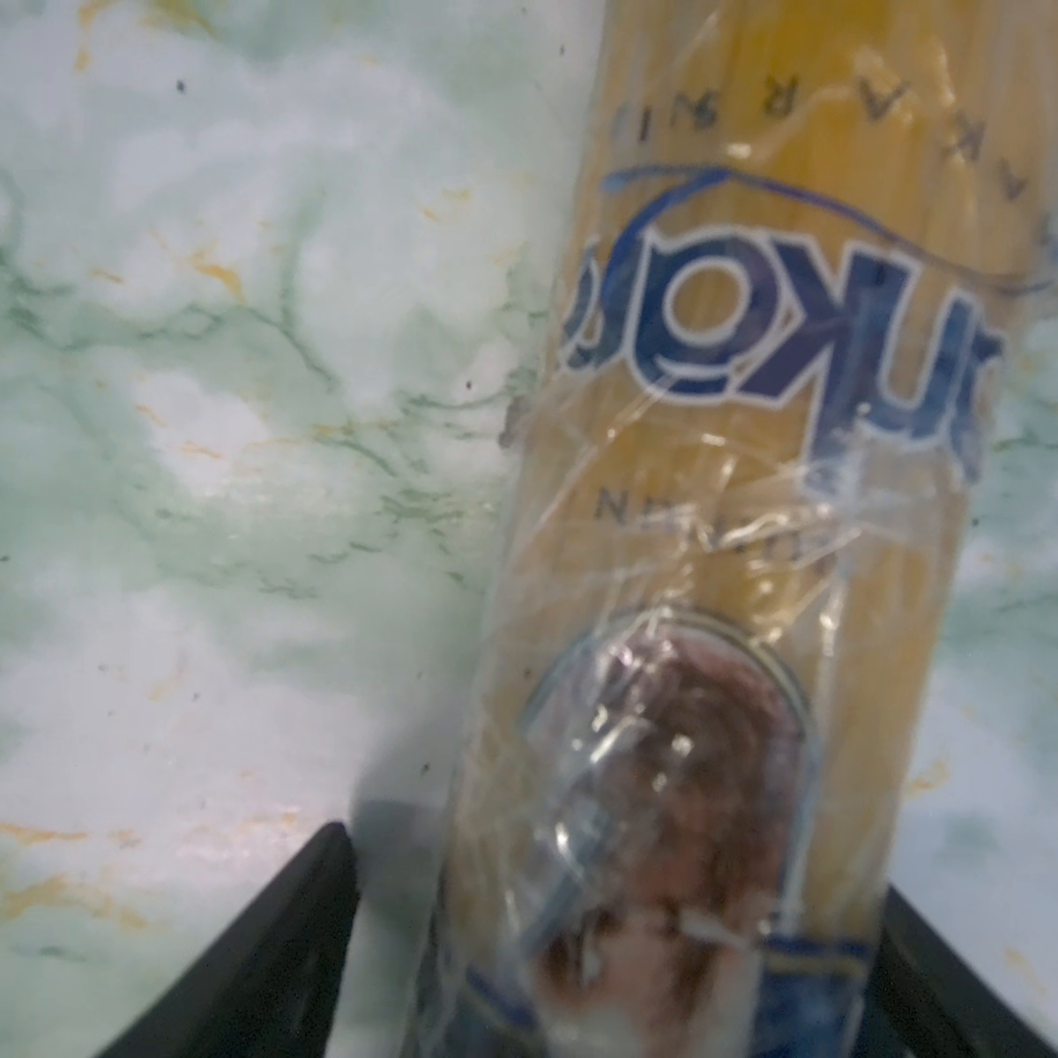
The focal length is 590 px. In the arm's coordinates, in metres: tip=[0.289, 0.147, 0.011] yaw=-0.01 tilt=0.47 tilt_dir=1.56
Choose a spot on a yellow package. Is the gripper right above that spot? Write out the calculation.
Yellow package: at (843, 163)
Spot straight below the gripper: (557, 850)
Offset right in the image ~ 0.027 m
Offset up in the image ~ 0.082 m
Image right, in the arm's axes = (cos(yaw), sin(yaw)) = (cos(-0.01), sin(-0.01)) = (1.000, -0.010)
Image up, in the arm's axes = (-sin(yaw), cos(yaw)) = (0.010, 1.000)
Move = offset right * image right + offset up * image up = 0.027 * (1.000, -0.010) + 0.082 * (0.010, 1.000) = (0.028, 0.082) m
New position = tip + move = (0.289, 0.147) + (0.028, 0.082) = (0.317, 0.229) m
Distance to move = sqrt(0.028**2 + 0.082**2) = 0.087 m
Lined up (within 0.02 m)? 0.087 >= 0.02, so no
